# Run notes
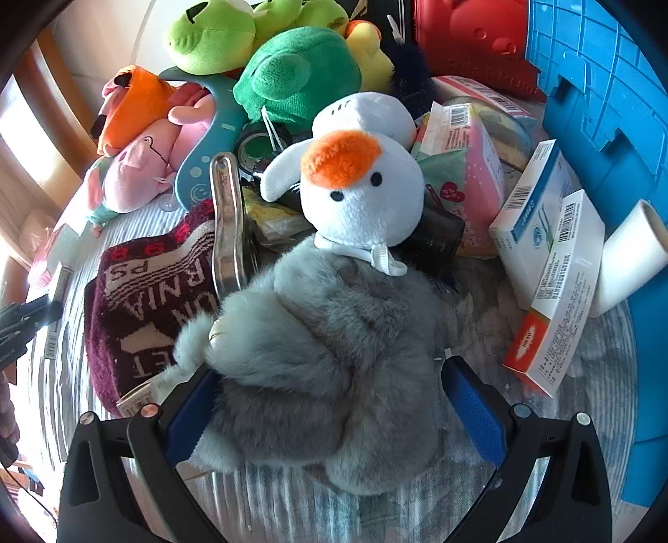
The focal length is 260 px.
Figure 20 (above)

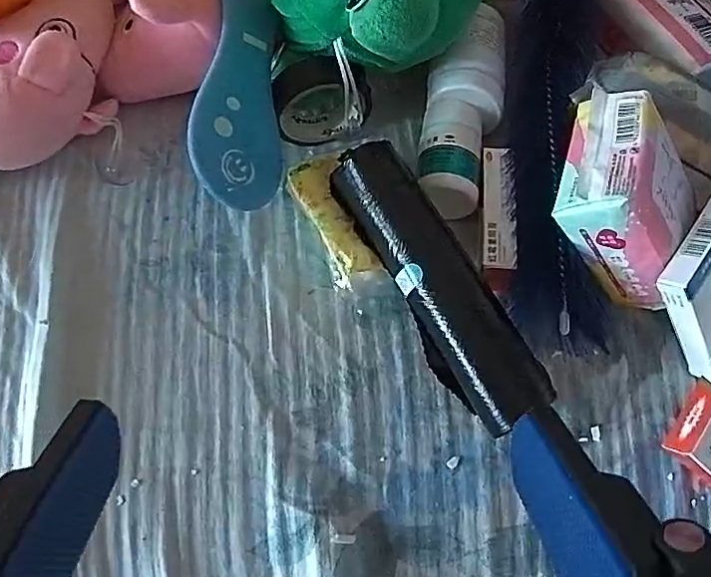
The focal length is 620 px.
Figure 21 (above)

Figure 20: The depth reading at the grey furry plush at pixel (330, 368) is 9.0 cm.
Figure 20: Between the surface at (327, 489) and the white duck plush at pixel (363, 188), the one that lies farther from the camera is the surface at (327, 489).
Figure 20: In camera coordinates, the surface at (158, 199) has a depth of 25.1 cm.
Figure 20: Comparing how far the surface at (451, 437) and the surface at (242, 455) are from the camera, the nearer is the surface at (242, 455).
